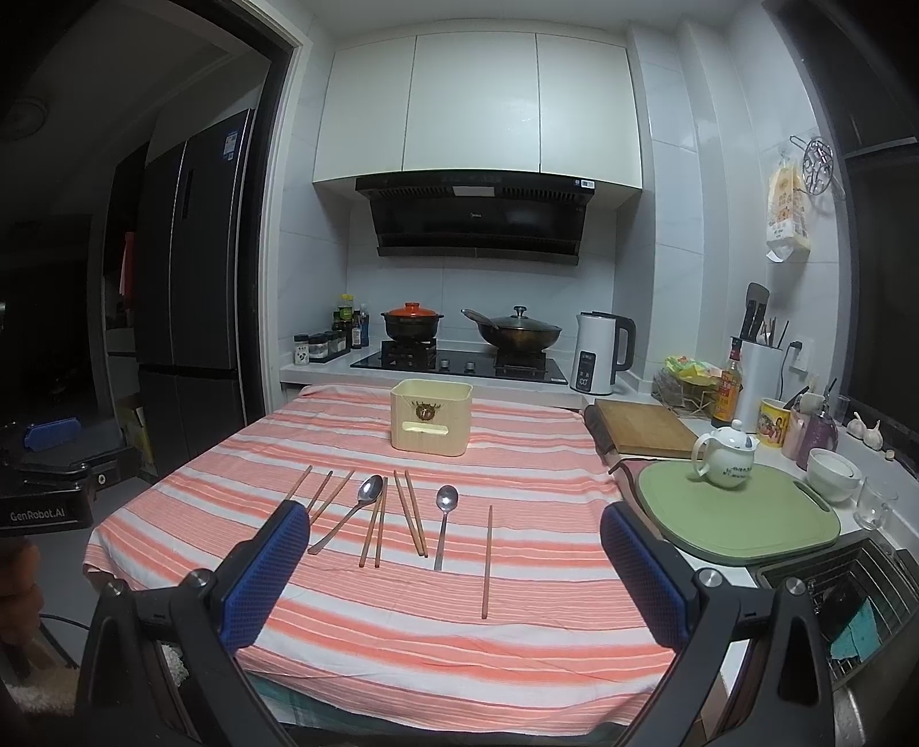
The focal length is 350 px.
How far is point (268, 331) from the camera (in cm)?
107.9
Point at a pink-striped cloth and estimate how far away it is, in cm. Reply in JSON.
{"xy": [397, 642], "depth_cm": 29.4}
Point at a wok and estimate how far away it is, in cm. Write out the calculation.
Pixel: (518, 333)
Opposite edges: (478, 329), (561, 329)
Apparent size = 561 - 478 = 83 px
True size: about 30.1 cm
Depth = focal length * true size / apparent size = 350 * 30.1 / 83 = 126.9 cm
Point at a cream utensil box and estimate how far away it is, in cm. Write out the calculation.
Pixel: (429, 413)
Opposite edges: (390, 413), (469, 421)
Apparent size = sqrt((469 - 390)^2 + (421 - 413)^2) = 79 px
True size: about 16.4 cm
Depth = focal length * true size / apparent size = 350 * 16.4 / 79 = 72.7 cm
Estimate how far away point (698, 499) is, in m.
0.43
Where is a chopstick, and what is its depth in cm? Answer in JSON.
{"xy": [416, 541], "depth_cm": 46.7}
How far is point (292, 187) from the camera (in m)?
1.03
